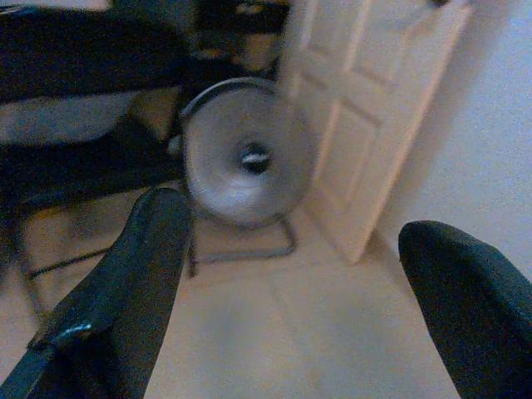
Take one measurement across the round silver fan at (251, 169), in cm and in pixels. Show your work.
True span ≈ 42.3 cm
Edges: (243, 78), (257, 226)
Span in the image = √((257 − 243)² + (226 − 78)²) = 149 px
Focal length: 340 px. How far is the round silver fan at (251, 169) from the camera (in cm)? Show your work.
Distance = focal length × true span ÷ span in the image = 340 × 42.3 ÷ 149 = 96.5 cm
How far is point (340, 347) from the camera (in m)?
0.89
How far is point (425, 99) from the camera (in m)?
0.84
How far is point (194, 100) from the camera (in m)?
0.90
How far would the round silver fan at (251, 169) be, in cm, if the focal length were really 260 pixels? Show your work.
Distance = focal length × true span ÷ span in the image = 260 × 42.3 ÷ 149 = 73.8 cm
